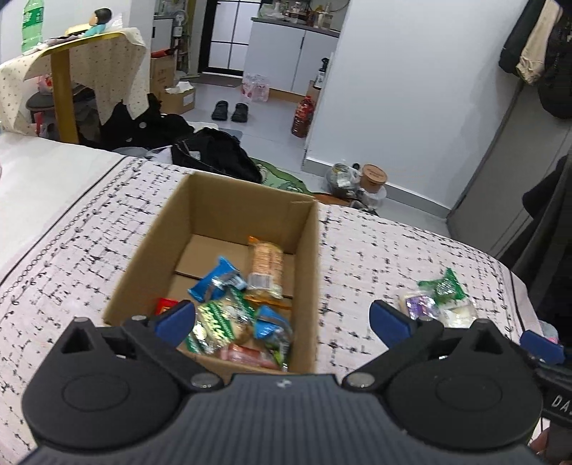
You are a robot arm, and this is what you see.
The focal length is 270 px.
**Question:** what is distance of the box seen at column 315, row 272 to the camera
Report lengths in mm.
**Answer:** 231 millimeters

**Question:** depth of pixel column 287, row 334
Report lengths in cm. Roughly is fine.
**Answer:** 23 centimeters

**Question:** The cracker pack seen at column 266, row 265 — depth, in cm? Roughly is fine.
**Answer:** 30 centimeters

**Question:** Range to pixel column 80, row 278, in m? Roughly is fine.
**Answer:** 0.26 meters

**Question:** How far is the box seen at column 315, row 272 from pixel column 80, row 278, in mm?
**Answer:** 284 millimeters

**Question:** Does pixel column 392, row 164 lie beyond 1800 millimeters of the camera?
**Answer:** No

